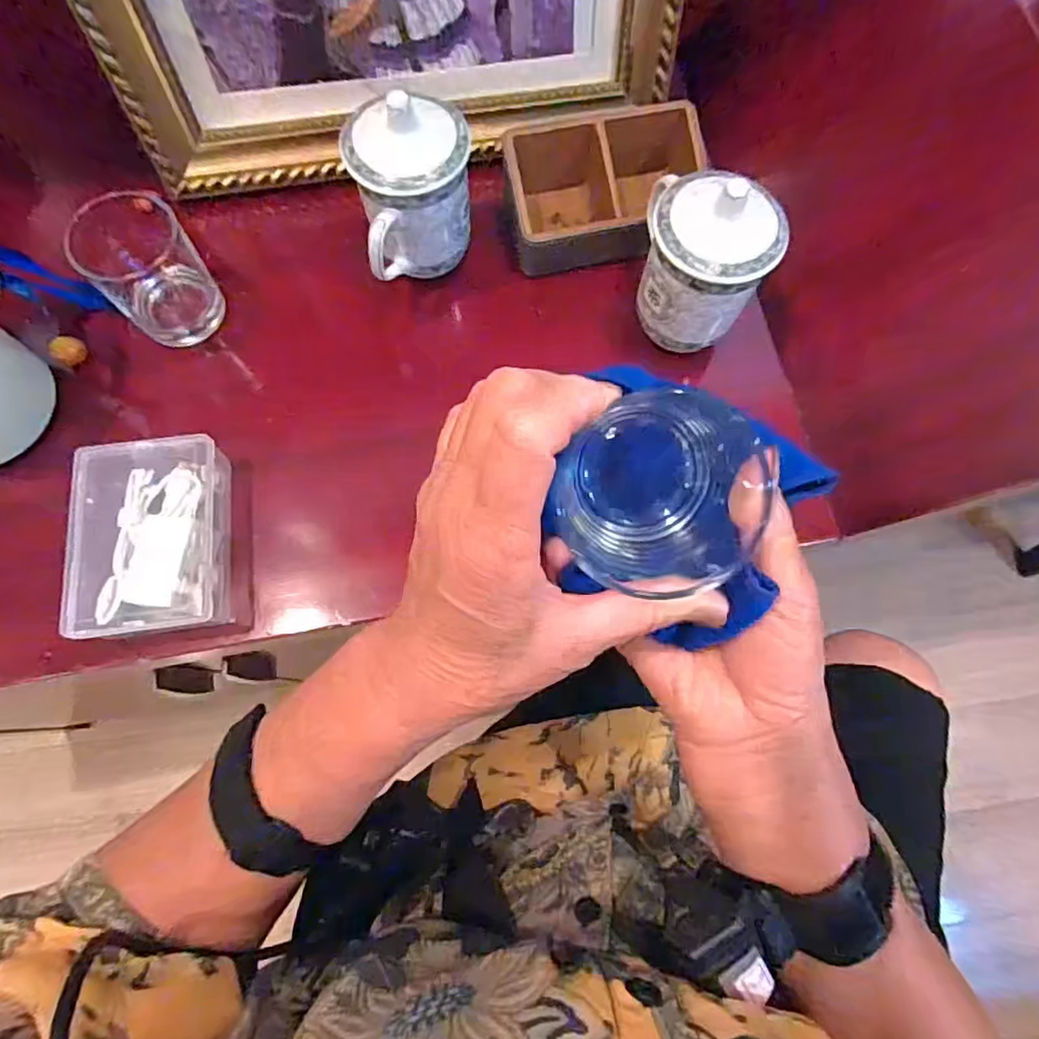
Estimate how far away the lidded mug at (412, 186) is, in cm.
42.9
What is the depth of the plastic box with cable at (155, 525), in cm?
41.4
